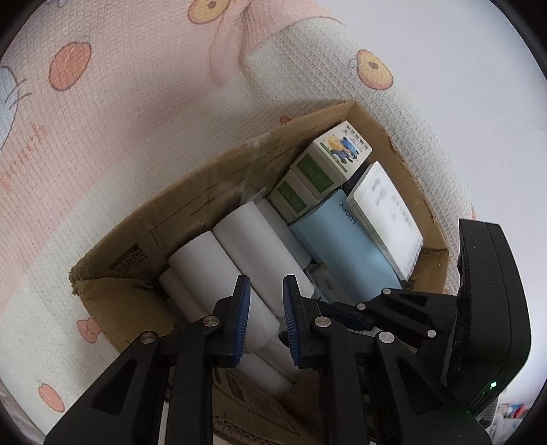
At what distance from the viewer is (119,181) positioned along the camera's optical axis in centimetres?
23.8

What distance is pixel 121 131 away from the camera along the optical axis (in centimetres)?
23.3

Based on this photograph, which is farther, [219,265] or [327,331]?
[219,265]

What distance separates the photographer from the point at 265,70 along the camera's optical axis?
0.794 ft

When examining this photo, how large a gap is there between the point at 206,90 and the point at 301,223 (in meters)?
0.29

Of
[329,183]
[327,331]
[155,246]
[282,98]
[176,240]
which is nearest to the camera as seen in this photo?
[327,331]

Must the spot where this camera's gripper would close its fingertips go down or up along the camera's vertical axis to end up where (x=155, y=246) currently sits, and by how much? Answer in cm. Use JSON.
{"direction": "up", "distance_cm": 2.3}

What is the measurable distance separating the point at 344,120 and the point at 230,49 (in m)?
0.21

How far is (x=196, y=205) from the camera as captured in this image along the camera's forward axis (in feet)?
0.39

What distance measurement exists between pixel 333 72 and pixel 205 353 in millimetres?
285

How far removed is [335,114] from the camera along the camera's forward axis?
18.5cm

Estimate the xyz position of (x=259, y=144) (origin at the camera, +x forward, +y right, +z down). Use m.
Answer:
(0.122, -0.006, -0.051)

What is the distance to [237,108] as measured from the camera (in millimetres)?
309

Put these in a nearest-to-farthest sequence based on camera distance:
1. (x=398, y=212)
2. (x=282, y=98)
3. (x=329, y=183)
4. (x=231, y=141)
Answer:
(x=329, y=183), (x=398, y=212), (x=282, y=98), (x=231, y=141)

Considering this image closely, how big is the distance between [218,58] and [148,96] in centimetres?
12.8

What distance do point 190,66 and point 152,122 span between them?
0.11 meters

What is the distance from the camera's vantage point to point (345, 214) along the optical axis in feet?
0.67

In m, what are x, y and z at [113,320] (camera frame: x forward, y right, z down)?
(0.072, -0.075, 0.044)

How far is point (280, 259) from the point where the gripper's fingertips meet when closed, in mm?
49

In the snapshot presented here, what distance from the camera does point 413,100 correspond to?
0.584ft

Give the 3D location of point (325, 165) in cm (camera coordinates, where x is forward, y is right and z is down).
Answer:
(18.5, 5.1, -5.7)

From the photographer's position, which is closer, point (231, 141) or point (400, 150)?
point (400, 150)

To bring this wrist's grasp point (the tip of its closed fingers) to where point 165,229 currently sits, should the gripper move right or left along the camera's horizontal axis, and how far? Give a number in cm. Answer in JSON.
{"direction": "left", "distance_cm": 5.9}

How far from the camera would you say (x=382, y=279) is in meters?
0.21

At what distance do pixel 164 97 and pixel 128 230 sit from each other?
0.957 feet

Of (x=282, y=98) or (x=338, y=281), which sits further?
(x=282, y=98)

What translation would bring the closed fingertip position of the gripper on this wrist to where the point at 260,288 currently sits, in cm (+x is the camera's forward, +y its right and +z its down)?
(4.2, -0.8, 1.6)
